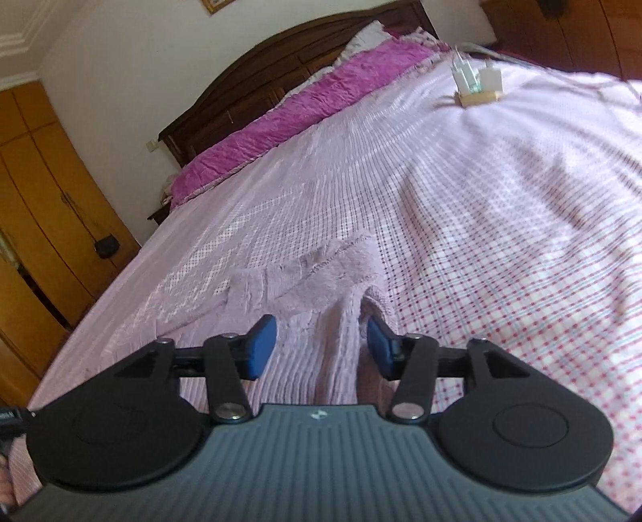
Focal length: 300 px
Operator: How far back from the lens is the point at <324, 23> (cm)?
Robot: 162.3 centimeters
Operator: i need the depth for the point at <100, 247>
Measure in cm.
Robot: 208.6 centimeters
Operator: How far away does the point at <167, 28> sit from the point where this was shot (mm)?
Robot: 1604 millimeters
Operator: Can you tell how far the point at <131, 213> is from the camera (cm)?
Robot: 241.6 centimeters
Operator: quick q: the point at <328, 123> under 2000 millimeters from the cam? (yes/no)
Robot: yes
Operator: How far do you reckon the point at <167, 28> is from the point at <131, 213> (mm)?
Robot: 1696 millimeters
